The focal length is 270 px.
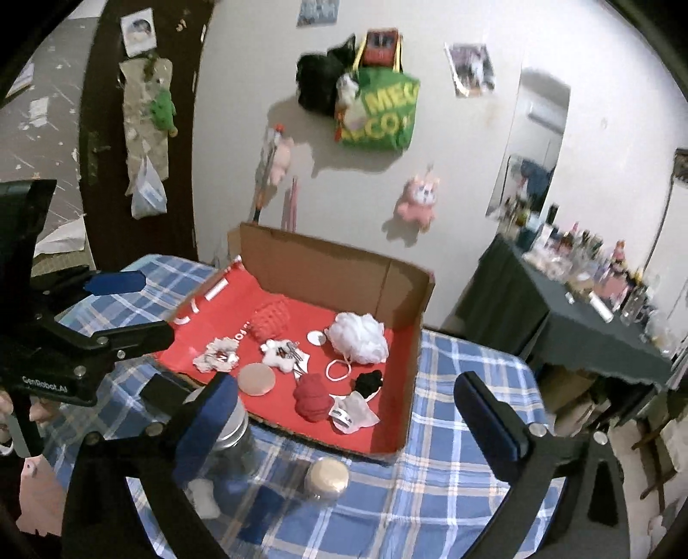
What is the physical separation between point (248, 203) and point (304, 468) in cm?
144.5

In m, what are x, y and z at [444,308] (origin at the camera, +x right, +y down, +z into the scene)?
(0.581, 0.058, 1.455)

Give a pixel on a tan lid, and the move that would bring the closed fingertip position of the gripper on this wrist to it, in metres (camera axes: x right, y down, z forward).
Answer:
(327, 473), offset (-0.016, 0.119, 0.068)

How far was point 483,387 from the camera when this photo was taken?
87mm

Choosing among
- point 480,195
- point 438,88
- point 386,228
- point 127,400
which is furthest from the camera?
point 386,228

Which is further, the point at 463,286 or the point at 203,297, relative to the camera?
the point at 463,286

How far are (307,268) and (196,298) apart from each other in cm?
19.8

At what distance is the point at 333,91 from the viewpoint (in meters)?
0.822

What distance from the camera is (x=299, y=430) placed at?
295 millimetres

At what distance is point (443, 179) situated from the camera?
107.3 cm

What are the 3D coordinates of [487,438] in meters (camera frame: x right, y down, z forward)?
(0.050, 0.048, 0.072)

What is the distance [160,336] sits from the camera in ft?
0.407

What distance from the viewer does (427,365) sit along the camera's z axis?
1.363 ft

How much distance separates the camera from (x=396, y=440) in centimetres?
28.1

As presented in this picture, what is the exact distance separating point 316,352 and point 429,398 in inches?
7.47

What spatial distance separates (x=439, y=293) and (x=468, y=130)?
0.876m

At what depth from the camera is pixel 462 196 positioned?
1.090m

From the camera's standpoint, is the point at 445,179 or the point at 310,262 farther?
the point at 445,179
